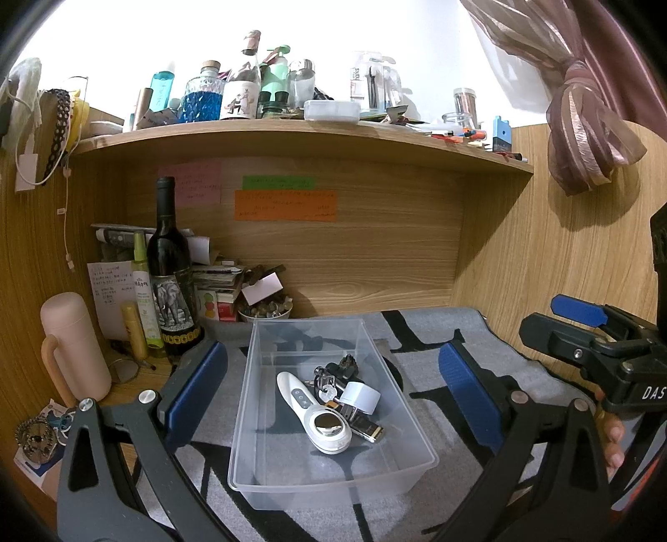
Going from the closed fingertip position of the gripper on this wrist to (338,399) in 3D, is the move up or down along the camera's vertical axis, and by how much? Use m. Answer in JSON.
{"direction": "down", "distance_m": 0.120}

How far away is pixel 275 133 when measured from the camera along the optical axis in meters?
0.272

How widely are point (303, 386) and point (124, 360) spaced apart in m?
0.328

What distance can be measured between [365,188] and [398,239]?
13.7cm

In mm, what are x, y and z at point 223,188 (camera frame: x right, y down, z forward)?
(-220, -162, 459)

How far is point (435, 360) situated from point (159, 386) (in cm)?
45.2

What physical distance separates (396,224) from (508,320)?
1.058 ft

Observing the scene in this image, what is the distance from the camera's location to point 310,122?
10.26 inches

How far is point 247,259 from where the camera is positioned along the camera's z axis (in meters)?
0.510

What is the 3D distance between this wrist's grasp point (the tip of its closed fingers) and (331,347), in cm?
27.1

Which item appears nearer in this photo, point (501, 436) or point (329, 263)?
point (501, 436)

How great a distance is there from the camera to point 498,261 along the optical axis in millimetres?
459

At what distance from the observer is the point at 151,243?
289 millimetres

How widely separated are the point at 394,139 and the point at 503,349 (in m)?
0.425

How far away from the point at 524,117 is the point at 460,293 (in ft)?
1.499

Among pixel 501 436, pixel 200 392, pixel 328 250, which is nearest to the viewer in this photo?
pixel 501 436

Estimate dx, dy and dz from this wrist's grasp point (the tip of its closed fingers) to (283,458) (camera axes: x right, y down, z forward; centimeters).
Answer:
(-5.3, 16.5, 8.3)

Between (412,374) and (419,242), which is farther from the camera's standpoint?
(419,242)

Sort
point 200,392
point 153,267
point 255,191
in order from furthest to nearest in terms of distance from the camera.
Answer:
point 255,191 > point 153,267 > point 200,392

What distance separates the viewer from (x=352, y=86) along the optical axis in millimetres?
410

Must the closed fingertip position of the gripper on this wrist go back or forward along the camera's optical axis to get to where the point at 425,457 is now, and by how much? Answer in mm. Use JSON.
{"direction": "forward", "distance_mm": 32}

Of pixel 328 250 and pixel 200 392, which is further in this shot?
pixel 328 250

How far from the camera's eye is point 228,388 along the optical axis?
0.304 meters

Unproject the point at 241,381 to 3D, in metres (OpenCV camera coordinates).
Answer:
(-0.131, 0.160, 0.323)

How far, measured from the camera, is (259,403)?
0.289 m

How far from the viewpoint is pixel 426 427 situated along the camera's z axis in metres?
0.259

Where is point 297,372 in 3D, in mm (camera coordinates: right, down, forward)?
(-55, 154, 359)
